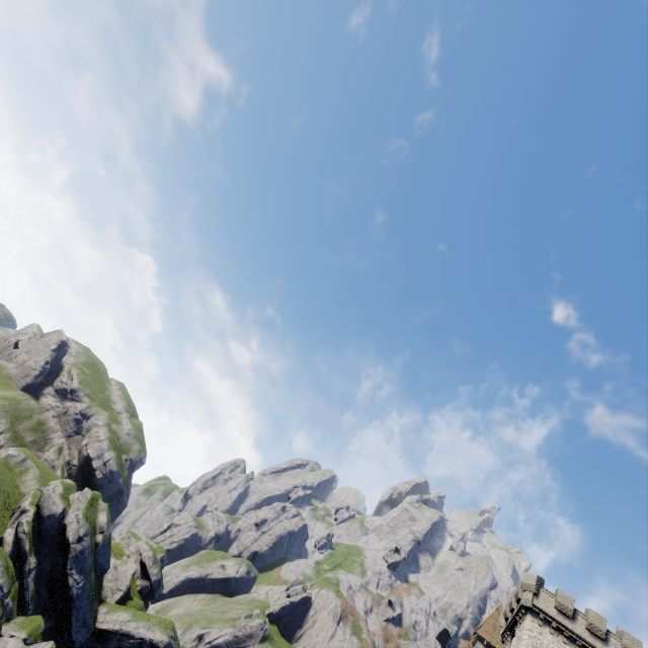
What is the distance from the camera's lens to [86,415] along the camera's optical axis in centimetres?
6725

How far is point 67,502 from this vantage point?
141ft

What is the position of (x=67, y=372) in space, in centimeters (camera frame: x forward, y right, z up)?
(6988, -5535, -1037)

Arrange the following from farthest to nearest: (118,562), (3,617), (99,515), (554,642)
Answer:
(118,562)
(99,515)
(3,617)
(554,642)

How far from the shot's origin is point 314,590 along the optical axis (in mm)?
79125

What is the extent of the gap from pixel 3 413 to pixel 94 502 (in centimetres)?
2813

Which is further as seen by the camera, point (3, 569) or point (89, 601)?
point (89, 601)

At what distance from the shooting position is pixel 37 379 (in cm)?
6462

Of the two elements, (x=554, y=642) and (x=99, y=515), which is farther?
(x=99, y=515)

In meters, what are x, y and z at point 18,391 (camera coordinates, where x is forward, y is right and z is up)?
(62.22, -58.62, -12.93)

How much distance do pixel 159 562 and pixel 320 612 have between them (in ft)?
144

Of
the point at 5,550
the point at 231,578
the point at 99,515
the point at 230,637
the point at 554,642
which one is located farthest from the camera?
the point at 231,578

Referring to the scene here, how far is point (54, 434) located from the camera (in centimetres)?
6262

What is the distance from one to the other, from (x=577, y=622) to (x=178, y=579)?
75.9 metres

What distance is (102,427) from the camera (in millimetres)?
67062

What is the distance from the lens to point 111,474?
6281 centimetres

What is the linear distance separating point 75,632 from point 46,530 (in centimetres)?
1222

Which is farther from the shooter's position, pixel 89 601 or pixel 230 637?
pixel 230 637

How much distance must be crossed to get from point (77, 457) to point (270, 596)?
2169 inches

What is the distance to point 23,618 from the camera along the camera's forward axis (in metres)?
36.7

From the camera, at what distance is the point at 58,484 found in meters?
43.4

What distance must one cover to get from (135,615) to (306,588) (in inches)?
1930

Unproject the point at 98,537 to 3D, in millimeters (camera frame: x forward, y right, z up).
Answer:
(43219, -30051, -28430)
